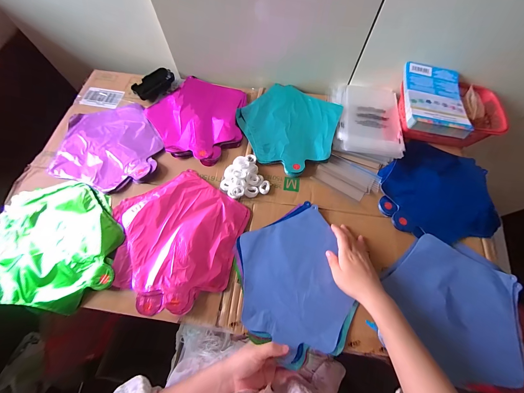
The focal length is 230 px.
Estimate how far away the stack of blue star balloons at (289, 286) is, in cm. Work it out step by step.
Opposite edges: (288, 212), (334, 355)
True size: about 27.9 cm
Size in pixels = sqrt((334 - 288)^2 + (355 - 212)^2) = 150 px
Depth = focal length * true size / size in pixels = 230 * 27.9 / 150 = 42.8 cm
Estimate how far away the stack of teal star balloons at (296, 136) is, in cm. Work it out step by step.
Opposite edges: (236, 111), (331, 149)
True size: about 24.3 cm
Size in pixels = sqrt((331 - 236)^2 + (149 - 111)^2) = 102 px
Depth = focal length * true size / size in pixels = 230 * 24.3 / 102 = 54.8 cm
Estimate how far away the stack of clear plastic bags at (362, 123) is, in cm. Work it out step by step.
Opposite edges: (375, 87), (375, 159)
True size: about 17.3 cm
Size in pixels = 159 - 87 = 72 px
Depth = focal length * true size / size in pixels = 230 * 17.3 / 72 = 55.3 cm
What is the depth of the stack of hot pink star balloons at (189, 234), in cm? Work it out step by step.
Opposite edges: (182, 172), (182, 315)
True size: about 27.6 cm
Size in pixels = 315 - 172 = 143 px
Depth = focal length * true size / size in pixels = 230 * 27.6 / 143 = 44.4 cm
